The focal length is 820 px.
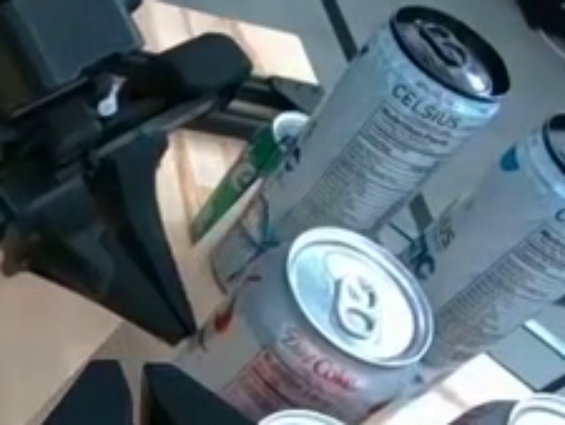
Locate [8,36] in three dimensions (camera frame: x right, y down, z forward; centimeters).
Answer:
(-9.0, -5.9, 26.1)

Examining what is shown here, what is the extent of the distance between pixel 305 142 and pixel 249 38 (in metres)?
0.547

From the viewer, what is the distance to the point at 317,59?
254.5cm

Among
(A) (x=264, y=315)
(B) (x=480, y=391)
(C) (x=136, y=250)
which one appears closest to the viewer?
(A) (x=264, y=315)

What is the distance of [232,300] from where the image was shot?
28.8cm

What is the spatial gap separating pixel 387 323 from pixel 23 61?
0.481 ft

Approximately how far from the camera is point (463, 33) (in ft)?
1.188

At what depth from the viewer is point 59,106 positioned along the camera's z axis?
0.300 m

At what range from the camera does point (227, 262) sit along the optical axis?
16.29 inches

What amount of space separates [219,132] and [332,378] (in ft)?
1.655

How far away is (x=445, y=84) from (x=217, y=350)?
0.130 m

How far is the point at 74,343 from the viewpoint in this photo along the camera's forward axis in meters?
0.524

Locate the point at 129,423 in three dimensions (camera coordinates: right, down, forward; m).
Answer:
(-0.016, 0.022, 0.083)

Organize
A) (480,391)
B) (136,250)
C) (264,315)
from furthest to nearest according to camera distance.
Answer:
(480,391) > (136,250) > (264,315)

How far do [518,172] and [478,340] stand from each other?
0.080 m

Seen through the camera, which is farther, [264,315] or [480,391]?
[480,391]

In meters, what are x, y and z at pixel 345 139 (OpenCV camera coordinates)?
(0.023, -0.029, 0.351)

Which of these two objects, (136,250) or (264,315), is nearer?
(264,315)

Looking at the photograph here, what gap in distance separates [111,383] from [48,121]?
22.1 centimetres

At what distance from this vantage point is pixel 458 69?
34.2 cm

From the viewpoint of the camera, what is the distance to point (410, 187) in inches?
14.21

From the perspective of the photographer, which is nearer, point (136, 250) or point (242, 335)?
point (242, 335)

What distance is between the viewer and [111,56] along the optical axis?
0.282m
